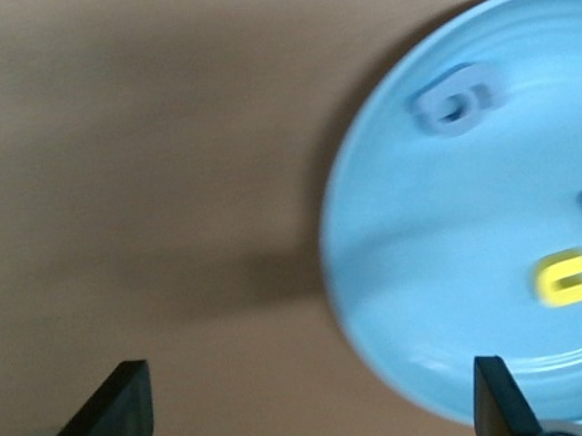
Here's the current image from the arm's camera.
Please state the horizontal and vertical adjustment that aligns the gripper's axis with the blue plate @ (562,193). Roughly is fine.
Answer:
10 cm to the right, then 4 cm up
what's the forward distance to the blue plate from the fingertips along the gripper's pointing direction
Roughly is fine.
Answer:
approximately 8 cm
